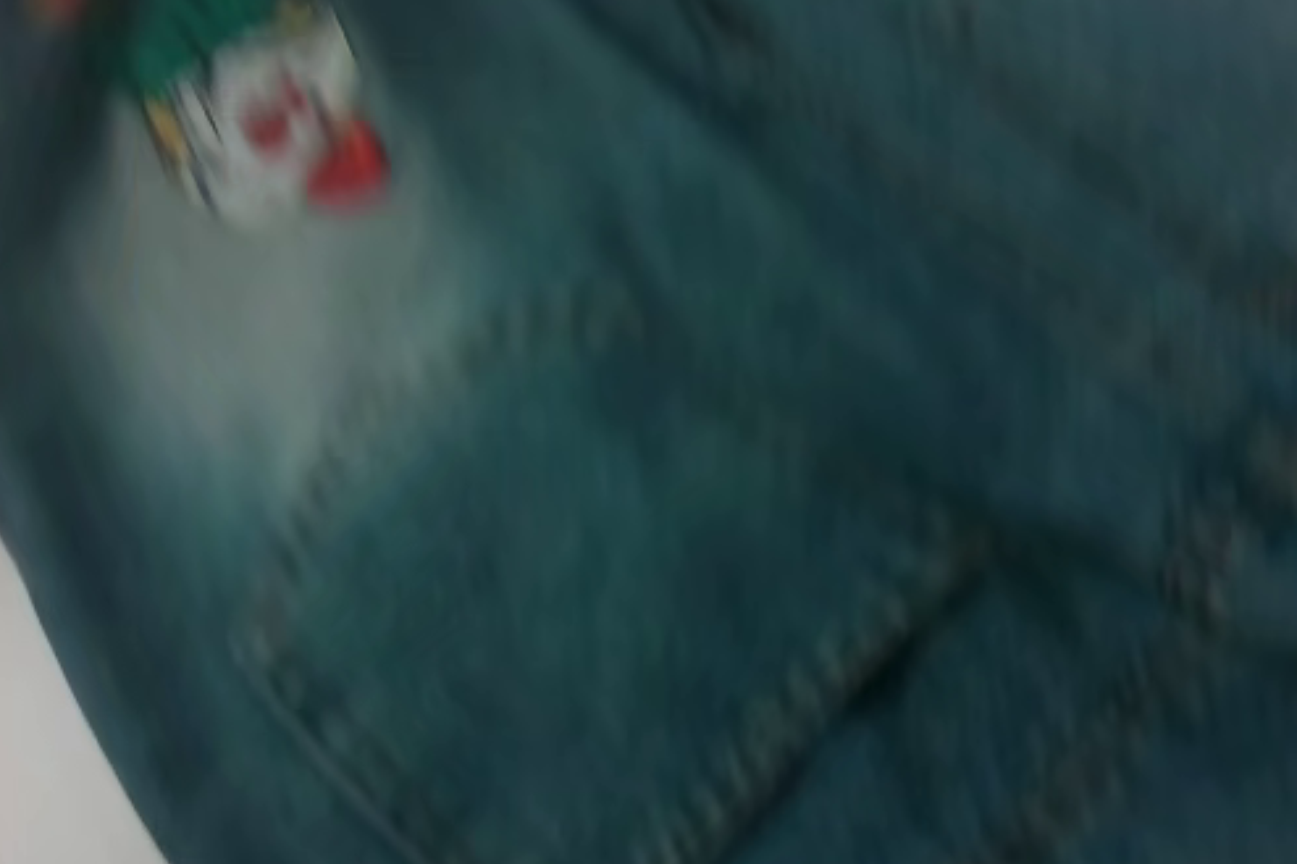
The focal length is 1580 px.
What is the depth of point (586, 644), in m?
0.32
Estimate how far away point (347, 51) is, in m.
0.42
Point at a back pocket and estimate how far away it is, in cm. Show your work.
Pixel: (557, 623)
Endpoints: (374, 823), (718, 416)
Size in pixels = √((718 - 374)² + (823 - 416)²) = 533 px
True size ≈ 10.7 cm
Depth = focal length · true size / size in pixels = 1580 · 10.7 / 533 = 31.7 cm
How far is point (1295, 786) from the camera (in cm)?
26.0
